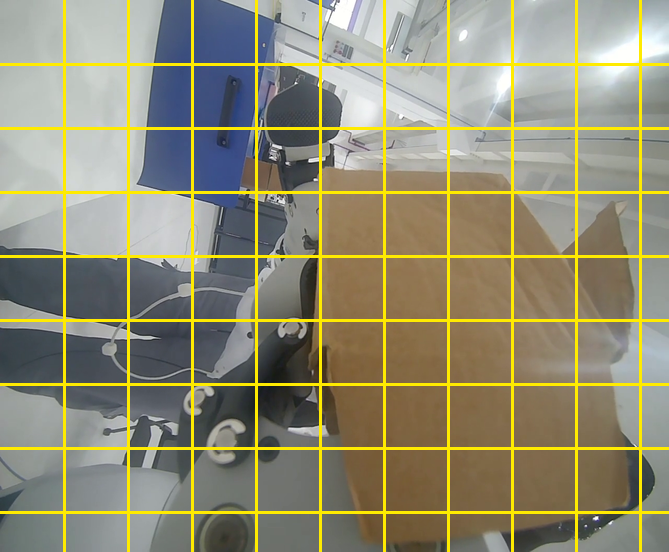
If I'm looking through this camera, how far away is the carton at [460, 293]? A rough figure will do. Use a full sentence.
Relative to the camera, the carton at [460, 293] sits at a depth of 8 centimetres.
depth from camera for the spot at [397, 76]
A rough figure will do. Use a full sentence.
The spot at [397, 76] appears at a camera distance of 473 centimetres.
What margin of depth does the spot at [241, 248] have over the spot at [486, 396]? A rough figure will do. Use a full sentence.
Seen from the camera, the spot at [241, 248] lies further off than the spot at [486, 396] by about 379 centimetres.
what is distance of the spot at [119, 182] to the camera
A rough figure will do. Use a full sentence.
As far as I can tell, the spot at [119, 182] is 42 centimetres from the camera.
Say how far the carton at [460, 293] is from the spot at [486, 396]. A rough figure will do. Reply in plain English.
Straight-line distance, the carton at [460, 293] to the spot at [486, 396]: 3 centimetres.
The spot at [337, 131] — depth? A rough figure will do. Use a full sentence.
The photo places the spot at [337, 131] at a depth of 20 centimetres.
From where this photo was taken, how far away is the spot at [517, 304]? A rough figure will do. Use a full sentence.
The distance between the lens and the spot at [517, 304] is 8 centimetres.
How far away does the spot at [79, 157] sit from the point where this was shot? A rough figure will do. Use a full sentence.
The estimated depth of the spot at [79, 157] from the camera is 31 centimetres.
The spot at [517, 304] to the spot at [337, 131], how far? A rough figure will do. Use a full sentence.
The Euclidean distance from the spot at [517, 304] to the spot at [337, 131] measures 18 centimetres.
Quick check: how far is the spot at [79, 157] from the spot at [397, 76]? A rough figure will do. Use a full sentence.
The estimated distance from the spot at [397, 76] to the spot at [79, 157] is 606 centimetres.
